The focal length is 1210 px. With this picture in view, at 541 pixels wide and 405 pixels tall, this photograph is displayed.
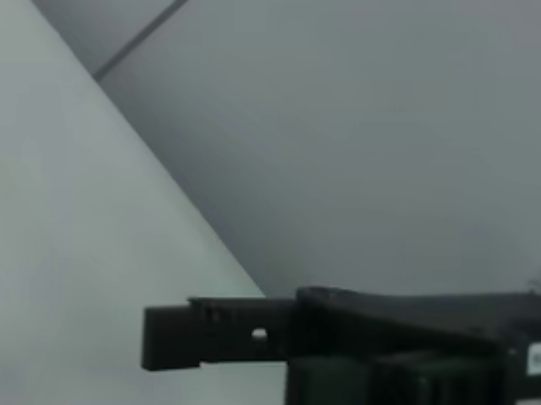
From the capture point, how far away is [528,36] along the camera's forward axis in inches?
26.95

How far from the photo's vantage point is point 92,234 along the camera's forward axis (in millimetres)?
580

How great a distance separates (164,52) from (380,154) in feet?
0.47

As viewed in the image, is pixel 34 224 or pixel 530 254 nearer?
pixel 34 224

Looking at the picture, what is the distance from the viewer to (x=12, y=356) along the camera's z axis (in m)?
0.47

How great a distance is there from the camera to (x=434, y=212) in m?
0.72

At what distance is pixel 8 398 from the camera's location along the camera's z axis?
1.465ft

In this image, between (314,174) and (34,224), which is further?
(314,174)

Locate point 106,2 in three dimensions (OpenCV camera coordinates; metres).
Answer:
(-0.098, -0.119, 0.730)

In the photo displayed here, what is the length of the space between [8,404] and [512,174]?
36.3 cm

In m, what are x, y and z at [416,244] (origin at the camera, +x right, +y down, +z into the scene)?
(0.086, 0.025, 0.731)

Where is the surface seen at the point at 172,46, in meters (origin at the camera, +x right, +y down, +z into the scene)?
(-0.058, -0.093, 0.729)

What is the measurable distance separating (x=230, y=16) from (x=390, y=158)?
0.12 m

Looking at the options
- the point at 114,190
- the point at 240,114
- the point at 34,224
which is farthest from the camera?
the point at 240,114

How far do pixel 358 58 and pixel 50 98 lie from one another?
0.18 m

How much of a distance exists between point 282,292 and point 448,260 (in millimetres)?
102

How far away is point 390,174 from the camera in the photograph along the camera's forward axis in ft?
2.37

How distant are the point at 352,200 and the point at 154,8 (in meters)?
0.16

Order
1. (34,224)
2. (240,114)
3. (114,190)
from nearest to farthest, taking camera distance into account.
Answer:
1. (34,224)
2. (114,190)
3. (240,114)

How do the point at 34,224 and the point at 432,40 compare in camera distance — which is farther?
the point at 432,40

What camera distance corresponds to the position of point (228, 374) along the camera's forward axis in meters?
0.60

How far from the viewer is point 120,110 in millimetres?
743

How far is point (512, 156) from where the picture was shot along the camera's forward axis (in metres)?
0.70
